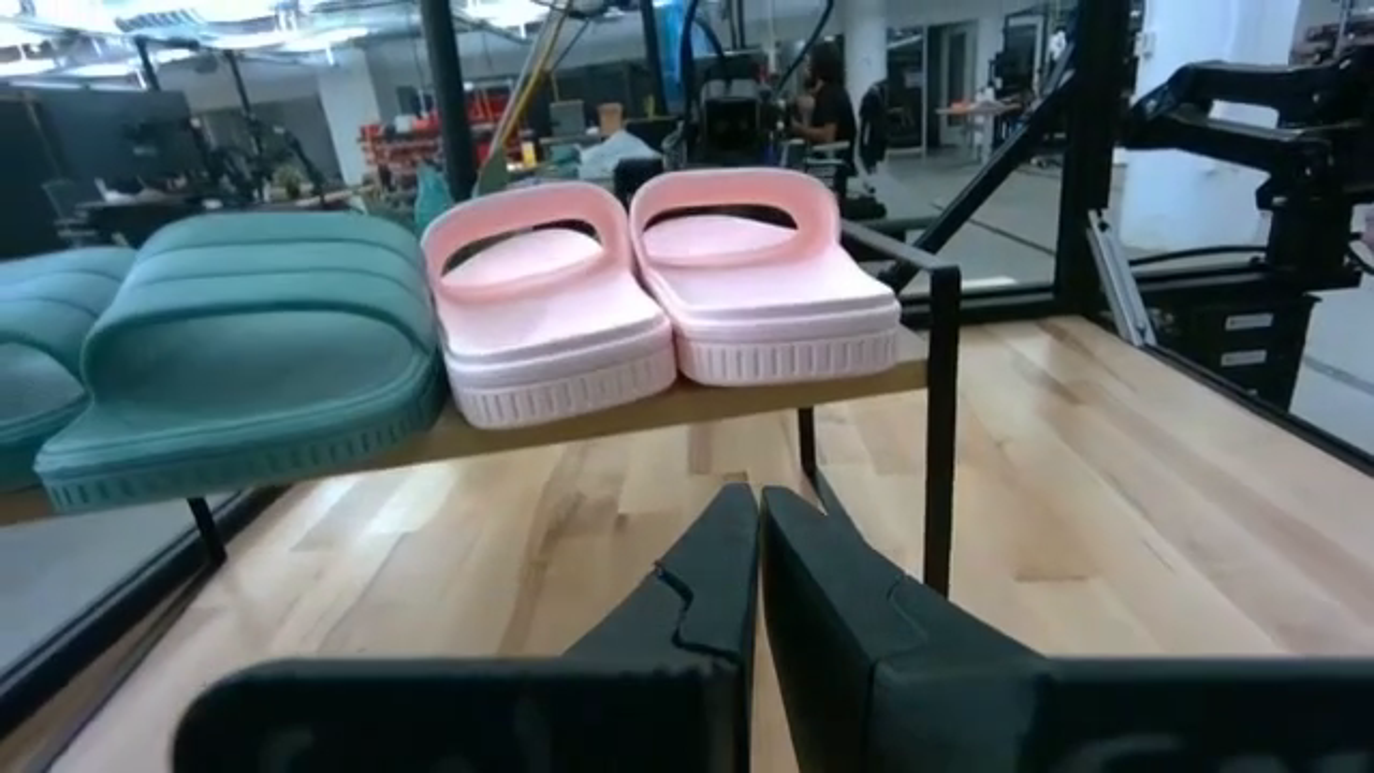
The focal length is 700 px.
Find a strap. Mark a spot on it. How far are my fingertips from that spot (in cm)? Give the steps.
Where the fingertips would meet: at (757, 516), depth ≈ 11.0 cm
Strap: at (780, 190), depth ≈ 31.5 cm
Forward = object depth - fingertip depth = 31.5 - 11.0 = 20.5 cm
Right of the fingertips ≈ 3.0 cm
Down from the fingertips ≈ -11.2 cm
Straight-line distance = √(forward² + right² + down²) = √(20.5² + 3.0² + (-11.2)²) = 23.6 cm
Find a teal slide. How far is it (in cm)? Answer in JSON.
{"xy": [265, 374], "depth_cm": 24.3}
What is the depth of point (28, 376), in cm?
25.8
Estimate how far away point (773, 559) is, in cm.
8.7
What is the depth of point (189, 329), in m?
0.24
